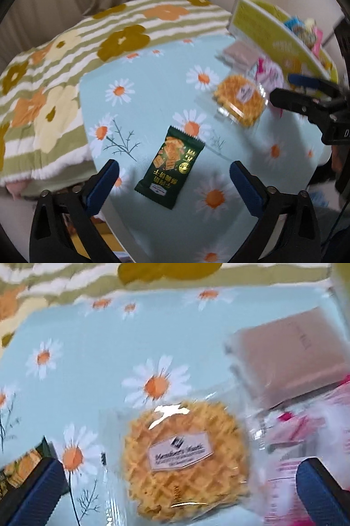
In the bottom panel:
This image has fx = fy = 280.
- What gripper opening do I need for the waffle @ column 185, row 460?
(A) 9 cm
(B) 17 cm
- A
